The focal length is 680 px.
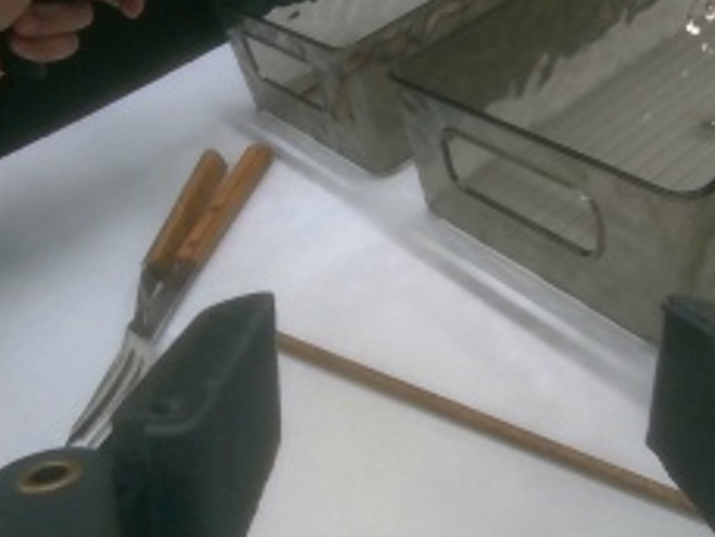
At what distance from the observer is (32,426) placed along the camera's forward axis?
0.307 m

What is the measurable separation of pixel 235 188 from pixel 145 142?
0.403 feet

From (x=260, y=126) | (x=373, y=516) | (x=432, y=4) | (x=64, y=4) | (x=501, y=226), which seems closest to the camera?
(x=373, y=516)

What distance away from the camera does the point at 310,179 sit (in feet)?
1.286

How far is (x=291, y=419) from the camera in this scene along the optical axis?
10.67 inches

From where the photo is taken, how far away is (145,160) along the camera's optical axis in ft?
1.506

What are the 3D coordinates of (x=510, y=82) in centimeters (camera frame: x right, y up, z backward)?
(7.8, 9.4, -34.2)

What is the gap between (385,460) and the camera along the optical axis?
0.807 feet

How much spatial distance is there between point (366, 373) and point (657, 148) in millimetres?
187

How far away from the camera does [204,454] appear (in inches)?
2.71

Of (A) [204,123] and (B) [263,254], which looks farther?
(A) [204,123]

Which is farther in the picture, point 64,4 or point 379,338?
point 64,4

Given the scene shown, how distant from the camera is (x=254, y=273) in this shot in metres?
0.344

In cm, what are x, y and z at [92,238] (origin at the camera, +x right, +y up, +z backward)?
(-15.3, 1.7, -40.6)

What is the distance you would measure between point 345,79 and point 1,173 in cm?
29.2

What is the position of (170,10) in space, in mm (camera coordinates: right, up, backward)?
(-281, 389, -1062)

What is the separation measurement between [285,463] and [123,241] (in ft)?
0.638

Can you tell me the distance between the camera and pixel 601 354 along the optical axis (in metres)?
0.254

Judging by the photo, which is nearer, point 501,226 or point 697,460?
point 697,460

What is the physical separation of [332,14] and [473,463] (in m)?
0.353

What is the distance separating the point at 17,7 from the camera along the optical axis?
34.4 centimetres

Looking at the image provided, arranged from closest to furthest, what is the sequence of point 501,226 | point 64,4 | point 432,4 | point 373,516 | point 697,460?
1. point 697,460
2. point 373,516
3. point 501,226
4. point 432,4
5. point 64,4

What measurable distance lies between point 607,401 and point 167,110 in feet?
1.265
